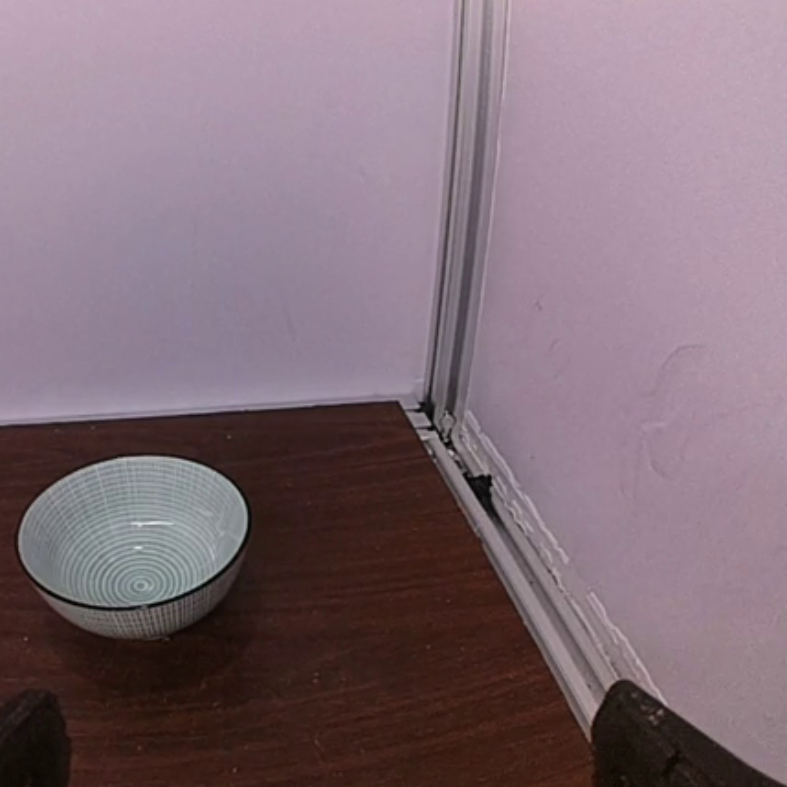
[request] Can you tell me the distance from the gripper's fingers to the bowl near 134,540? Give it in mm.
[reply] Around 240 mm
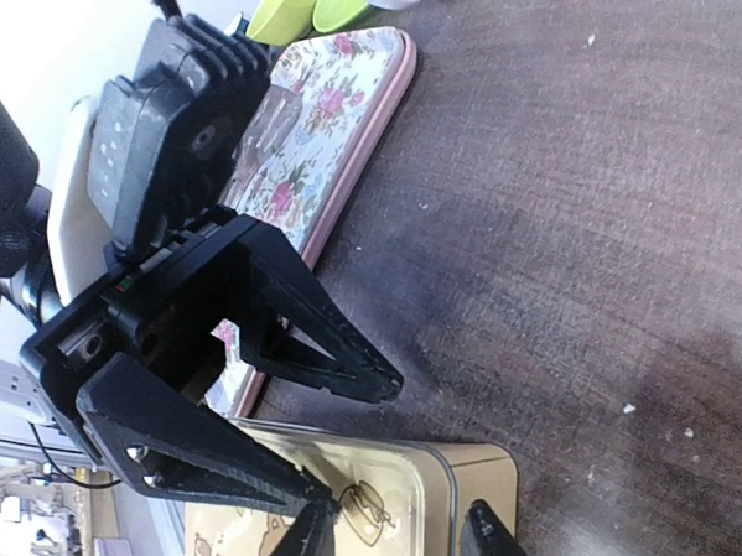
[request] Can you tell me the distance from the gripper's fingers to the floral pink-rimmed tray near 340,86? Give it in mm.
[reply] Around 284 mm
